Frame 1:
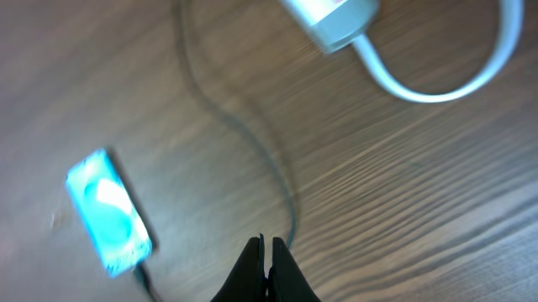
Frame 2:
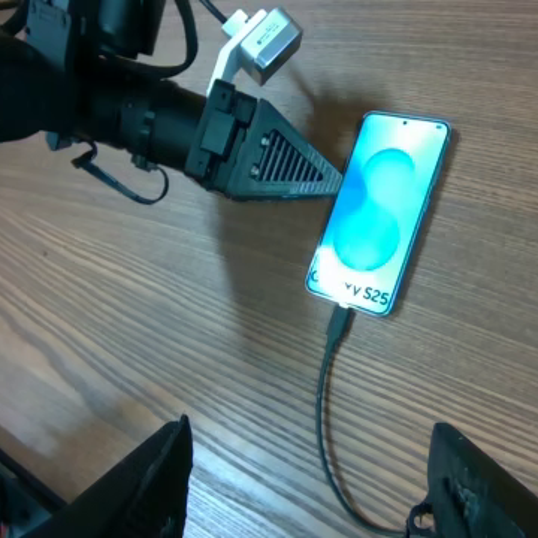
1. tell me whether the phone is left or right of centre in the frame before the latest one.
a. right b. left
b. left
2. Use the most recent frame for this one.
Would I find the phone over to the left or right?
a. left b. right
b. right
